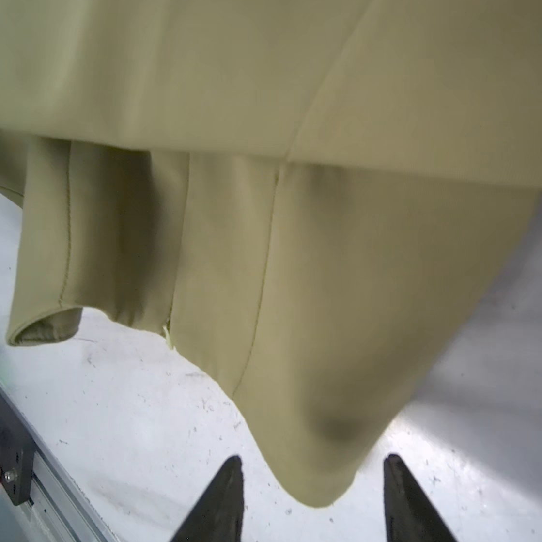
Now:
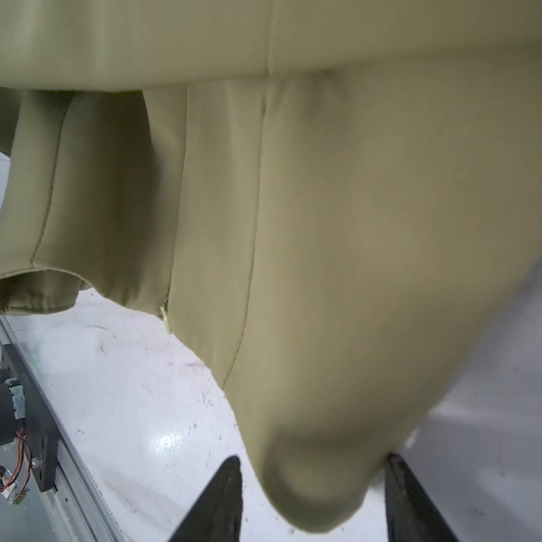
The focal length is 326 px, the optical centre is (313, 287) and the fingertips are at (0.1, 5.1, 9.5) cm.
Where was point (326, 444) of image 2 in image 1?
[323, 438]
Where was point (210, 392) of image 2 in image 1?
[211, 399]
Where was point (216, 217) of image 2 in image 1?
[225, 255]
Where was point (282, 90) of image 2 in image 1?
[292, 167]
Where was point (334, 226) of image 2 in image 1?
[335, 277]
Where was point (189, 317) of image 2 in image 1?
[193, 336]
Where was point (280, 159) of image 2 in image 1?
[291, 219]
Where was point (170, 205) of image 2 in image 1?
[173, 237]
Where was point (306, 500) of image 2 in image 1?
[307, 483]
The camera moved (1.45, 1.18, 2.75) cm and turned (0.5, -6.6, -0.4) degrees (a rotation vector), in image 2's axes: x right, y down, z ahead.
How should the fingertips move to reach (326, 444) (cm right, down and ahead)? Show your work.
Same point in image 1: (323, 438)
Lens distortion: small
Corrected for the turn = (323, 438) rotated by (-0.5, 6.6, 0.4) degrees = (360, 443)
Shift in x = 360 - 326 = 34 px
Pixels from centre = 360 - 313 = 47 px
Depth = (focal length · move right - pixels from centre · move ahead) / shift = (326 · 1.45 - 47 · 2.75) / 34 = (472.7 - 129.25) / 34 = 343.45 / 34 = 10.1 cm
Right of the camera ≈ 0.4 cm
Down from the camera ≈ 4.5 cm
From the fingertips = (right, down, depth) - fingertips = (0.4, 4.5, 10.1) - (0.1, 5.1, 9.5) = (0.3, -0.6, 0.6) cm
Between the fingers? maybe
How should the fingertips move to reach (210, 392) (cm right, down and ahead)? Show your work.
Same point in image 1: (211, 399)
Lens distortion: small
Corrected for the turn = (211, 399) rotated by (-0.5, 6.6, 0.4) degrees = (250, 398)
Shift in x = 250 - 210 = 40 px
Pixels from centre = 250 - 313 = -63 px
Depth = (focal length · move right - pixels from centre · move ahead) / shift = (326 · 1.45 - (-63) · 2.75) / 40 = (472.7 - (-173.25)) / 40 = 645.95 / 40 = 16.1 cm
Right of the camera ≈ -5.1 cm
Down from the camera ≈ 4.8 cm
From the fingertips = (right, down, depth) - fingertips = (-5.1, 4.8, 16.1) - (0.1, 5.1, 9.5) = (-5.2, -0.3, 6.6) cm
Between the fingers? no
